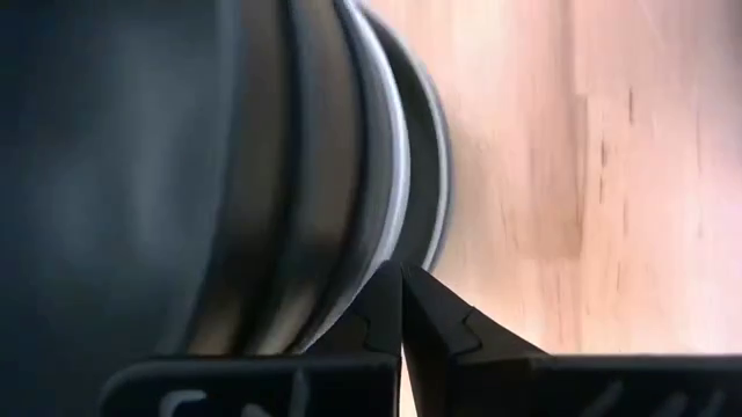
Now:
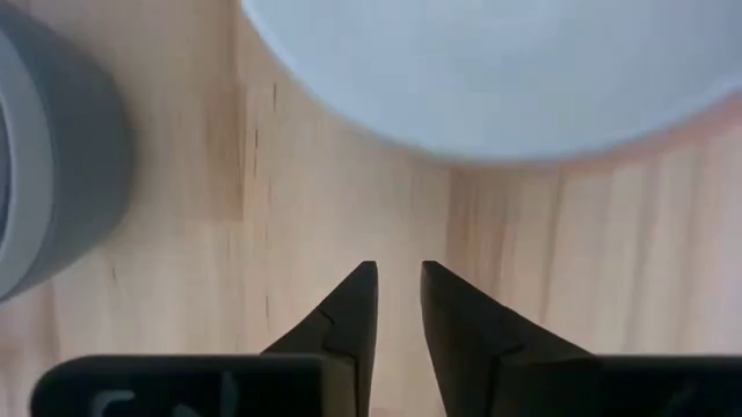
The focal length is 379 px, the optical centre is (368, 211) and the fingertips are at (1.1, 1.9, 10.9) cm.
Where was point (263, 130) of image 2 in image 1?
[614, 145]
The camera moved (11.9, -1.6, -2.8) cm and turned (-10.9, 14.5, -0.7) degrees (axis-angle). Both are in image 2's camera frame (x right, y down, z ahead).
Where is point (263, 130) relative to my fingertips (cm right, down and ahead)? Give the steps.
Match in image 1: (614, 145)
Lens distortion: small
Without the rotation = (614, 145) rotated by (10.9, -14.5, 0.7) degrees = (504, 82)
Disparity in x = 504 - 263 = 241 px
Pixels from centre = 504 - 368 = 136 px
Depth = (focal length * move right - pixels from centre * move ahead) / disparity = (379 * 11.9 - 136 * (-2.8)) / 241 = (4510.1 - (-380.8)) / 241 = 4890.9 / 241 = 20.3 cm
Right of the camera = (x - centre x) * depth / focal length = (263 - 368) * 20.3 / 379 = -5.6 cm
Down from the camera = (y - centre y) * depth / focal length = (130 - 211) * 20.3 / 379 = -4.3 cm
Offset = (right, down, depth) - fingertips = (-5.6, -4.3, 20.3) - (1.1, 1.9, 10.9) = (-6.7, -6.2, 9.4) cm
Would closing now pinch that exact spot? no
